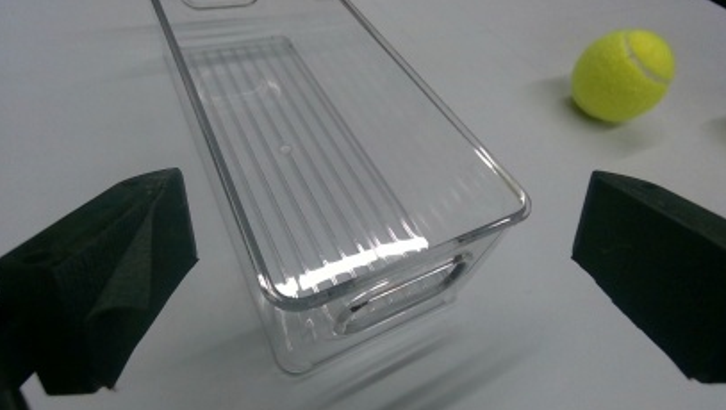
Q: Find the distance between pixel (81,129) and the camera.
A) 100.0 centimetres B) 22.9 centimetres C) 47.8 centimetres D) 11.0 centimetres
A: B)
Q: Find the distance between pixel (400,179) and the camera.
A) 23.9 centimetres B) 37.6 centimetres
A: A)
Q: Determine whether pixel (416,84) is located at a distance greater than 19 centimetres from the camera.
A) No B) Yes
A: B)
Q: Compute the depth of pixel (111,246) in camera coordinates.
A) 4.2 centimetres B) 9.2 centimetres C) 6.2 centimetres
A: C)
